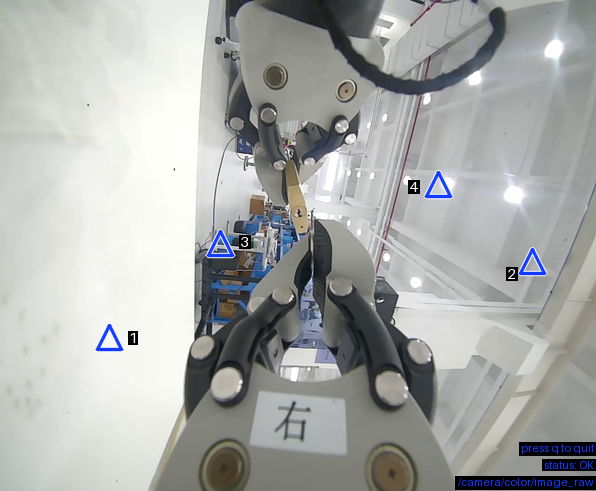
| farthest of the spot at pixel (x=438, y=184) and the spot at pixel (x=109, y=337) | spot at pixel (x=438, y=184) |
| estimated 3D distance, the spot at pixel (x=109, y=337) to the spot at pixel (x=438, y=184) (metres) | 6.30 |
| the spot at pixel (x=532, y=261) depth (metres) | 3.59 |
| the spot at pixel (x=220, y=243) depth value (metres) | 3.54 |
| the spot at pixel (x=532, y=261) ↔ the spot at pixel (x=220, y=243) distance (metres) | 5.19 |
